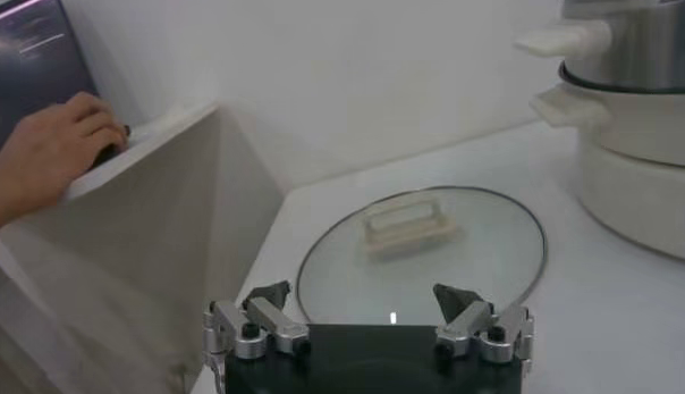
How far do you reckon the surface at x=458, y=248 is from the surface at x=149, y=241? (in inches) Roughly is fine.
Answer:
About 27 inches.
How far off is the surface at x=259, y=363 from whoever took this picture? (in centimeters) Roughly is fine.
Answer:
Its depth is about 14 centimeters.
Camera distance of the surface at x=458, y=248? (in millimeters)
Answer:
406 millimeters, roughly.
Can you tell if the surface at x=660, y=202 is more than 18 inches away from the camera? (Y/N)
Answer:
N
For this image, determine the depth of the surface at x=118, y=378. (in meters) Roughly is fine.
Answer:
1.05 meters from the camera.
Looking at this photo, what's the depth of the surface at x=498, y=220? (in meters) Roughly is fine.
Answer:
Maybe 0.42 meters.
